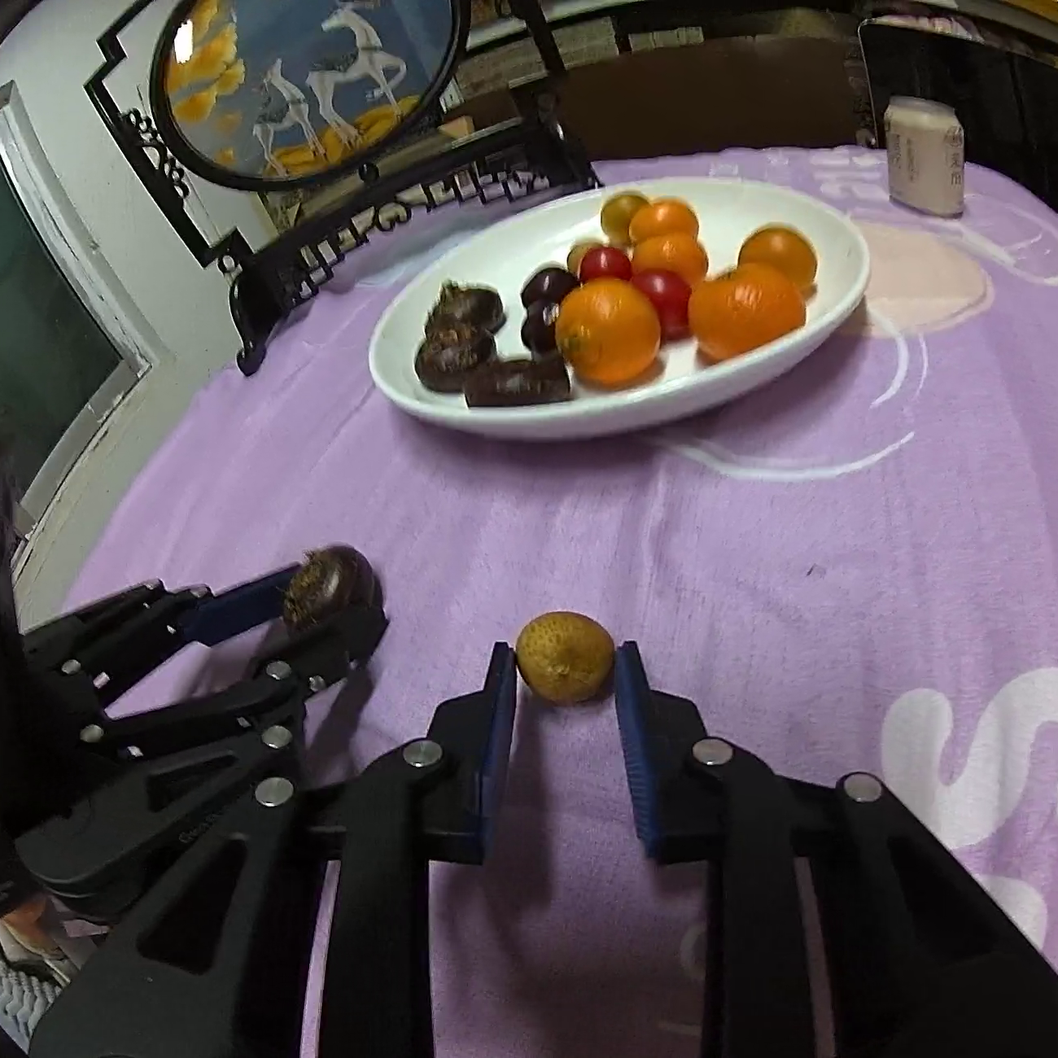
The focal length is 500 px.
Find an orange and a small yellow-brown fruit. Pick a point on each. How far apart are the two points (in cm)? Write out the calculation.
Orange: at (609, 332), depth ≈ 17.0 cm
Small yellow-brown fruit: at (564, 652), depth ≈ 12.1 cm
Difference in the image plane ≈ 10.3 cm
Depth difference = 17.0 − 12.1 = 4.9 cm
Total distance = √(difference in the image plane² + depth difference²) = √(10.3² + 4.9²) = 11.4 cm
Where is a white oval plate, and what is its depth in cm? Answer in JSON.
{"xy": [509, 251], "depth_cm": 29.9}
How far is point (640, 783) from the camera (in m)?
0.08
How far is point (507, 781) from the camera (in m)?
0.12
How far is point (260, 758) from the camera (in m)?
0.09
